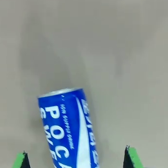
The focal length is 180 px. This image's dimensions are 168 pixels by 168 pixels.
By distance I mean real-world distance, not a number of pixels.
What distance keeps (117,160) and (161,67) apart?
0.15 m

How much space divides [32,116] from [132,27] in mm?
181

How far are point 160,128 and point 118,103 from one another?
78mm

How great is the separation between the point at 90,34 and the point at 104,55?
0.106 feet

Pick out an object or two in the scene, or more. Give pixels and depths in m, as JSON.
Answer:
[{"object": "can", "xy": [70, 144], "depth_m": 0.166}]

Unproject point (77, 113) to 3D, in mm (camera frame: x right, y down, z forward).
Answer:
(-7, 28, 169)

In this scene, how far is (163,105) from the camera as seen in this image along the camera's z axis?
24.4cm

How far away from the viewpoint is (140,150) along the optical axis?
238 mm

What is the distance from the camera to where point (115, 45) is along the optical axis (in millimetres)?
233

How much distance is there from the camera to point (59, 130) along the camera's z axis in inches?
6.48

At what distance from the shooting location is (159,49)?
244 mm

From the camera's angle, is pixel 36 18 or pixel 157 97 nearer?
pixel 36 18

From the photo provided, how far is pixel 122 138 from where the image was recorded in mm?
234

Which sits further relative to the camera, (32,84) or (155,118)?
(155,118)

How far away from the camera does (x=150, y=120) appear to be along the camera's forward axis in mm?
240

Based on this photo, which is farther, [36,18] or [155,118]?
[155,118]

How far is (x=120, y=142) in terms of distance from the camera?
233 mm

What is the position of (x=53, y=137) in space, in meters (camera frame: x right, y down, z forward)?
(-0.030, 0.052, 0.167)
